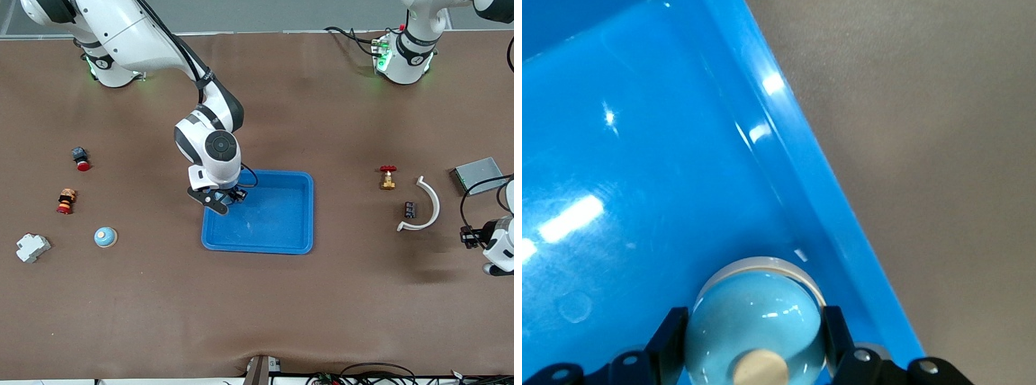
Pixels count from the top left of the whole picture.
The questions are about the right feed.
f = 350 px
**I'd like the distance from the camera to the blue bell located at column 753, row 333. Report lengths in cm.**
approx. 13 cm

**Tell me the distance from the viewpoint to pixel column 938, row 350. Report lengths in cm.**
approx. 20 cm

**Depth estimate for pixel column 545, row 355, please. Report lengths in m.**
approx. 0.17 m

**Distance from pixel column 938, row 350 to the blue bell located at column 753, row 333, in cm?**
approx. 13 cm

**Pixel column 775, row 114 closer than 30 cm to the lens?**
yes

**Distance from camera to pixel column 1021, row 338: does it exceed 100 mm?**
yes

